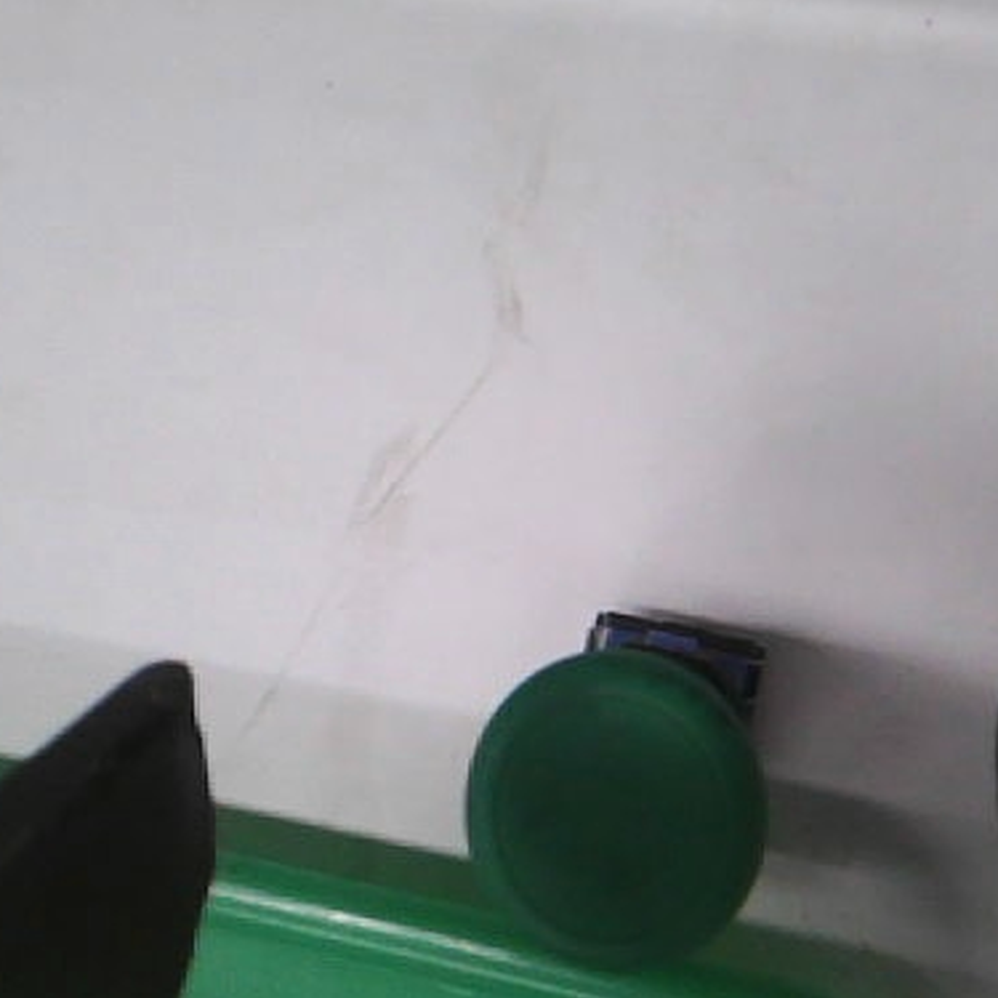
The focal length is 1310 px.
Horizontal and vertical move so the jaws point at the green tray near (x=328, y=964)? 51 millimetres to the left / 111 millimetres down
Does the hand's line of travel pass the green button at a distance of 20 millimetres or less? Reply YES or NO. NO
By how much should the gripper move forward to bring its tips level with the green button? 39 millimetres
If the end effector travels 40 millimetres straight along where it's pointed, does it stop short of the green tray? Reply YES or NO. YES
